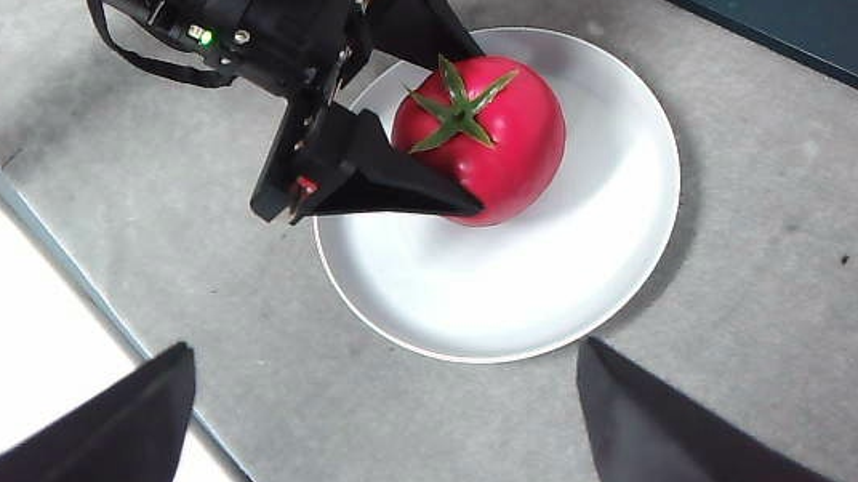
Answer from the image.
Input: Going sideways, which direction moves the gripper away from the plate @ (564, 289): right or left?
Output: Left
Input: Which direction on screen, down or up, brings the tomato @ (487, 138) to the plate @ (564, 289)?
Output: Down
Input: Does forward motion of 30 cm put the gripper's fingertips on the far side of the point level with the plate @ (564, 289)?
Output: Yes
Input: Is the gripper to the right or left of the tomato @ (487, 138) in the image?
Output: Left
